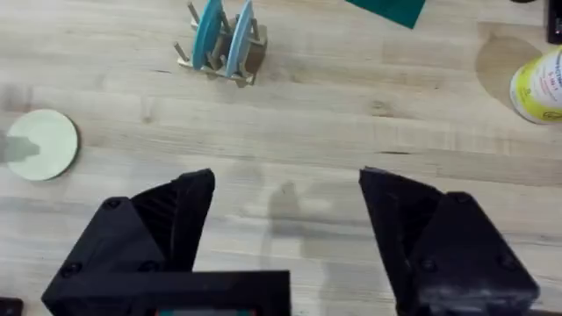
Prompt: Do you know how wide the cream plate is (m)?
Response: Just about 0.119m.

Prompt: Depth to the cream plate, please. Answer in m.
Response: Looks like 0.520m.

